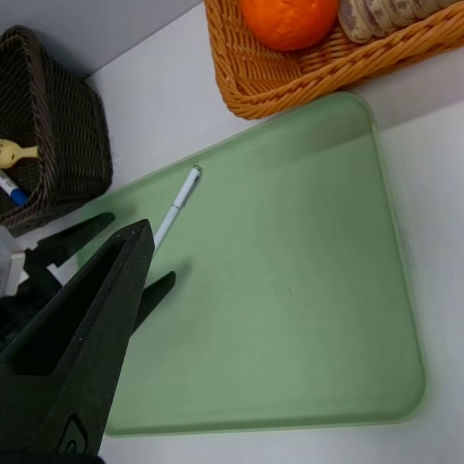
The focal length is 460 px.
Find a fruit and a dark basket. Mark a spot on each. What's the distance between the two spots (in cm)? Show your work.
Fruit: at (290, 23), depth ≈ 33.5 cm
Dark basket: at (10, 97), depth ≈ 55.0 cm
Difference across the image ≈ 33.7 cm
Depth difference = 55.0 - 33.5 = 21.5 cm
Total distance = sqrt(difference across the image^2 + depth difference^2) = sqrt(33.7^2 + 21.5^2) = 40.0 cm
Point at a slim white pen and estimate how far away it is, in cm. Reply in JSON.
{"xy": [186, 189], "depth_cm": 46.5}
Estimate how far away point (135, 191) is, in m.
0.513
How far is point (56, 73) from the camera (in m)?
0.484
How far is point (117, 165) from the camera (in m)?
0.539
